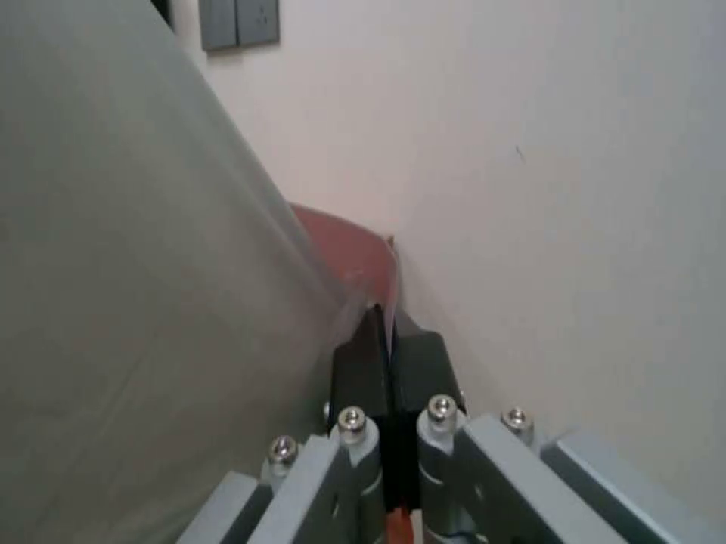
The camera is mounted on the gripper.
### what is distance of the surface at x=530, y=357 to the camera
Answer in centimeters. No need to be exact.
54 centimeters

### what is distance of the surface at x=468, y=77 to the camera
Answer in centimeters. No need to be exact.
51 centimeters

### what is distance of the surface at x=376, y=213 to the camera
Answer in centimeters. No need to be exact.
61 centimeters

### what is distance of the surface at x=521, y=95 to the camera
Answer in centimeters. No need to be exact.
49 centimeters

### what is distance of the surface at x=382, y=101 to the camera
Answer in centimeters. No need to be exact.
57 centimeters

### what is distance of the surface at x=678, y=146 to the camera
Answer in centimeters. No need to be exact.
43 centimeters

